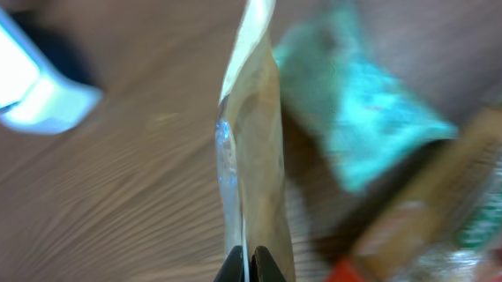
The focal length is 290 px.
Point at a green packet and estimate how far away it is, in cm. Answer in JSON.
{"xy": [370, 122], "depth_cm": 22.0}
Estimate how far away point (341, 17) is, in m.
0.220
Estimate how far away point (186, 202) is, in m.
0.306
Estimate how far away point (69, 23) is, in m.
0.354
